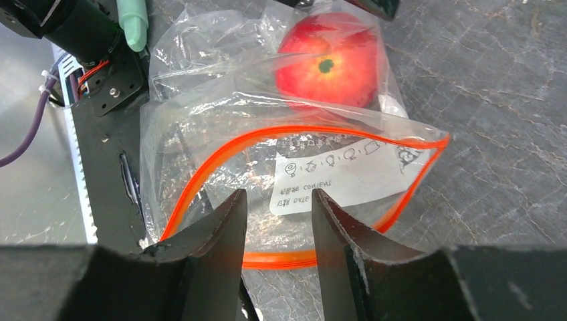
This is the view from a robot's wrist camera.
Estimate, in the real 3D scene, the distance from point (120, 140) to the white label at (341, 177). Give it in centimetres. Roughly is fine. Leave out the unit.

24

Estimate the camera's range to point (279, 75). Give it in centimetres. Roughly is fine. Leave out the unit.

20

Distance from point (420, 173) to point (352, 78) in centimetres? Roughly is fine. Leave out the unit.

8

For my depth test, please say which of point (323, 229) and the white label at (341, 177) is the farther object.

white label at (341, 177)

How far does point (272, 153) sit from point (223, 181) in centimetres? Roughly is fine. Leave out the unit.

5

